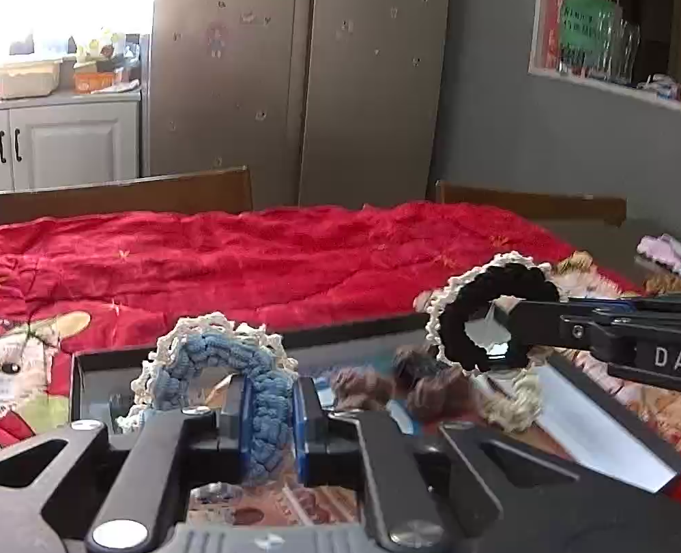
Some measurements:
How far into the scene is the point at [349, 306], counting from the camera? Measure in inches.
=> Around 17.5 in.
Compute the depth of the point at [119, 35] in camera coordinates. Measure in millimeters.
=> Around 1591 mm.
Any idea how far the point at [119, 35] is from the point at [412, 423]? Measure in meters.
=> Around 1.818 m.
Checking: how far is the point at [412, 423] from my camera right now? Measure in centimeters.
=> Around 31.3 cm.
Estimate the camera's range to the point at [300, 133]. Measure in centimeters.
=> Around 144.9 cm.
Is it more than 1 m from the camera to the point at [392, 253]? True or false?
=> False.
